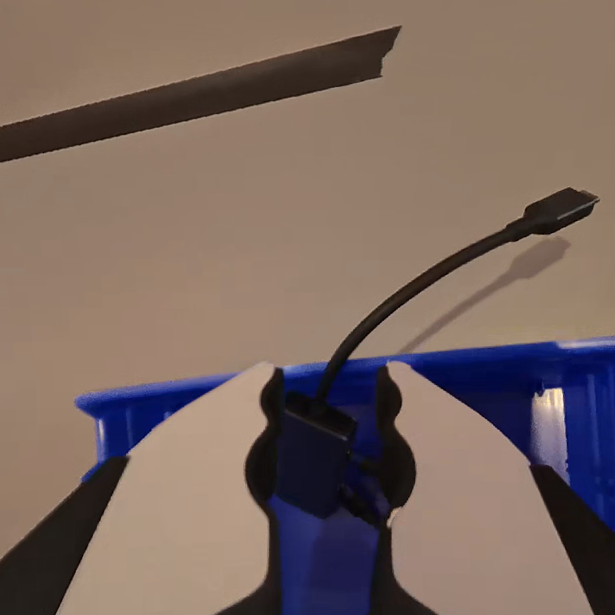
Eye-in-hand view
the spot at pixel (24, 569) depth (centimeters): 6.9
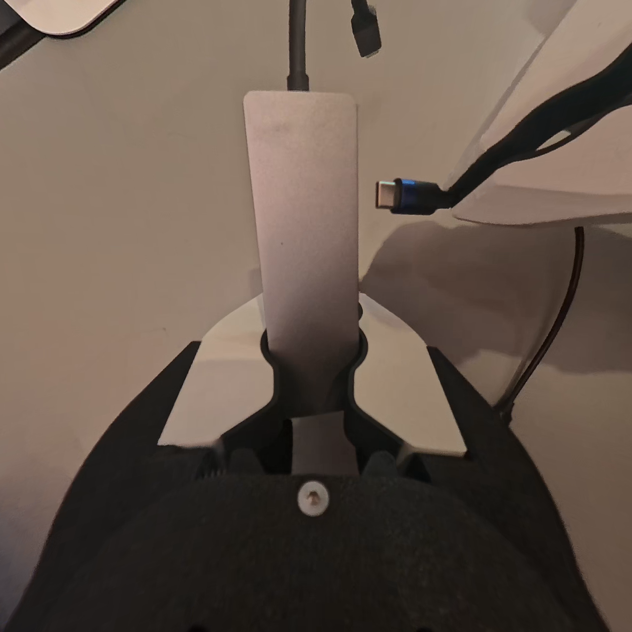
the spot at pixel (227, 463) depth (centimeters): 6.5
